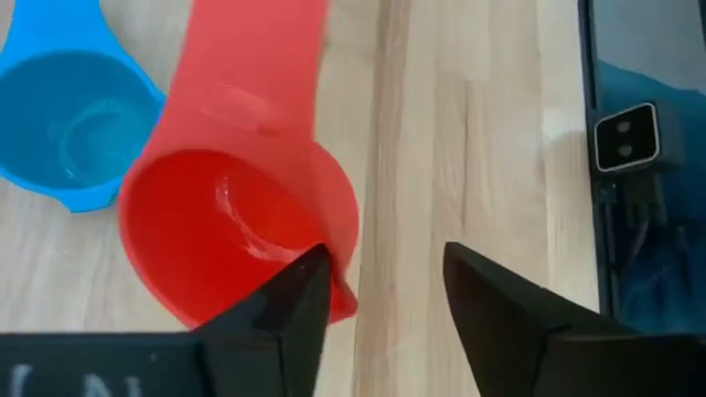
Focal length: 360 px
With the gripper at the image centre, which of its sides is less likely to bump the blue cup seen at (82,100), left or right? Right
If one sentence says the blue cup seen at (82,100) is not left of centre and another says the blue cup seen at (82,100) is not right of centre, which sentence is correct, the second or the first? The second
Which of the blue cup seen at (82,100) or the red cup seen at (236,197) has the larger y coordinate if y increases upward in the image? The blue cup
